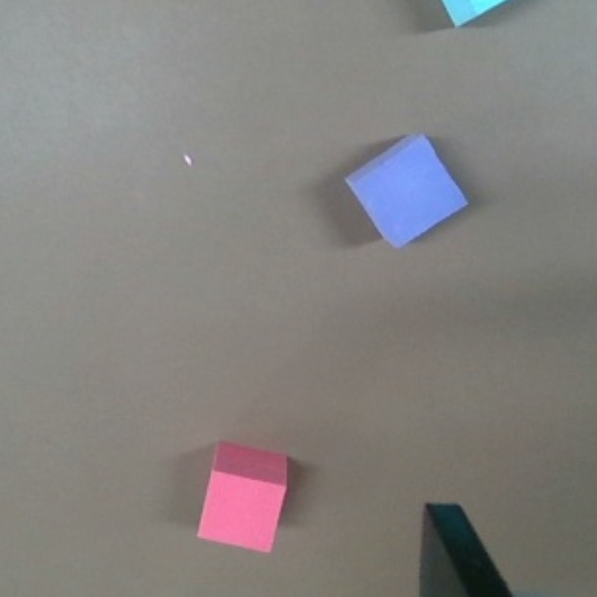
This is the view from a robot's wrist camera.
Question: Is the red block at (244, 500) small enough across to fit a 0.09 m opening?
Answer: Yes.

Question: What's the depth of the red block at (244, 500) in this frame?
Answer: 0.605 m.

